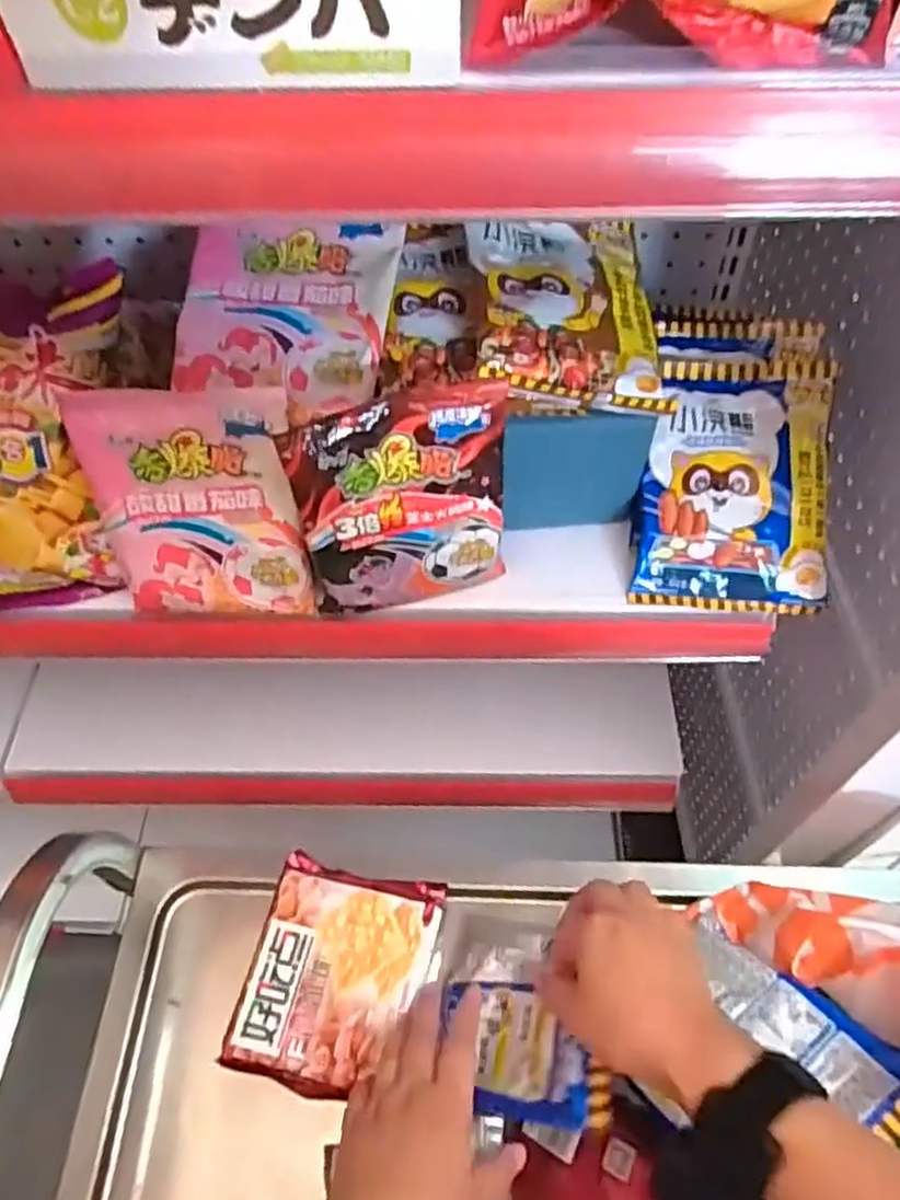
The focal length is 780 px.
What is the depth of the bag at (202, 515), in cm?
49.7
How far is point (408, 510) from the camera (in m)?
0.456
